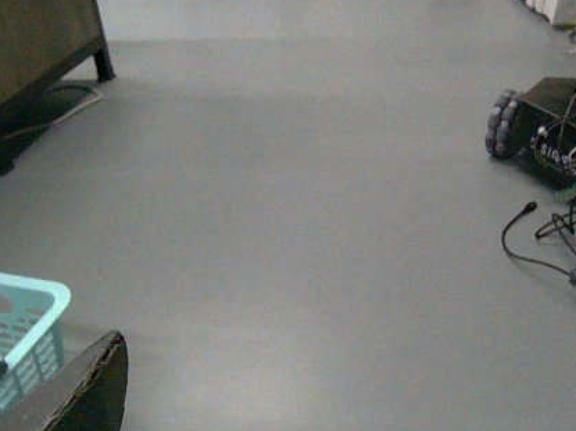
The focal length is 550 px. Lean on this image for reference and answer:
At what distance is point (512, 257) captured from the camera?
2.991ft

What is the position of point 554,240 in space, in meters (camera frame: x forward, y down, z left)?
(0.943, 0.043, -0.465)

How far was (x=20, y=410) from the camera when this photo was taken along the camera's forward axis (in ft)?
0.25

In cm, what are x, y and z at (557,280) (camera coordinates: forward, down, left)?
(85.1, 10.3, -42.5)

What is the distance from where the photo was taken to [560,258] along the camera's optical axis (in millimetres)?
899

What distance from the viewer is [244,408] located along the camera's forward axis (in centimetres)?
69.2

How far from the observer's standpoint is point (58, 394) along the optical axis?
3.13 inches

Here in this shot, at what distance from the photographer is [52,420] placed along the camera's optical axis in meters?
0.07

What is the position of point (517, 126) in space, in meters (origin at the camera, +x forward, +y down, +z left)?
(1.086, -0.177, -0.456)

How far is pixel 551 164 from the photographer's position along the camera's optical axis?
39.55 inches

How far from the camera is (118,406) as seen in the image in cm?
9.5

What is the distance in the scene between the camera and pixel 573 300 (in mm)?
812
